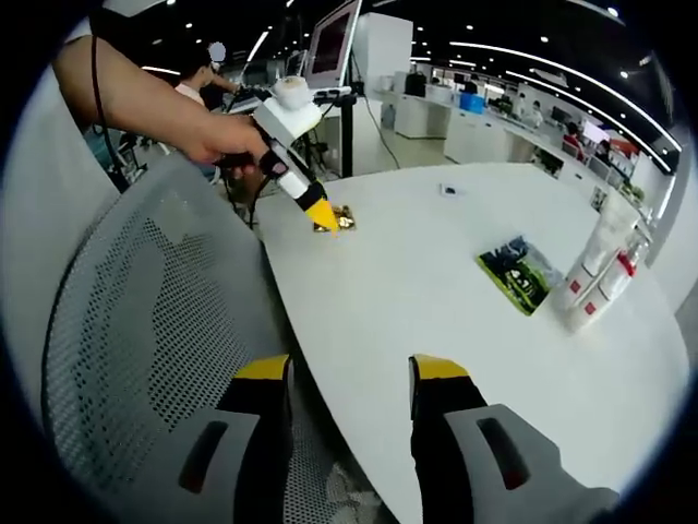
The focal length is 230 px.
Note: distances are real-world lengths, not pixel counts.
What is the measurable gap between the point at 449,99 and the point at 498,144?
114.5 centimetres

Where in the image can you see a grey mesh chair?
(131, 328)

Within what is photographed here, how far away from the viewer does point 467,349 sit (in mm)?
206

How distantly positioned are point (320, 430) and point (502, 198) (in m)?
0.571

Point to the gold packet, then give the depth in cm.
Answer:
(345,218), 35.7 cm

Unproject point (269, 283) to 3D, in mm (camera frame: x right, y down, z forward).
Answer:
(-104, 33, 284)

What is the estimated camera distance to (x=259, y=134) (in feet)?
0.727

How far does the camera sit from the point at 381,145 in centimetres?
293.2

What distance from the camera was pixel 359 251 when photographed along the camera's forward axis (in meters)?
0.308

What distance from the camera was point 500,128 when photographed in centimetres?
189.9

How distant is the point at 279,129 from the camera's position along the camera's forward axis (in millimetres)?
223

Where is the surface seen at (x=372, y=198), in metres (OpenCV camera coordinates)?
(0.039, -0.107, 0.407)

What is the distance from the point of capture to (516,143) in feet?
6.808

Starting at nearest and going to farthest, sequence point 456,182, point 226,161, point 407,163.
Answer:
point 226,161 < point 456,182 < point 407,163

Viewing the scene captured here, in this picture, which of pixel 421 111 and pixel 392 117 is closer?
pixel 421 111

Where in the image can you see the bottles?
(598,278)

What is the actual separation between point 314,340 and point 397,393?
95mm

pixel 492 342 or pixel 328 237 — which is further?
pixel 328 237

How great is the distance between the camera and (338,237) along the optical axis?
0.327 meters

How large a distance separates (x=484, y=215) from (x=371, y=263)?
270mm
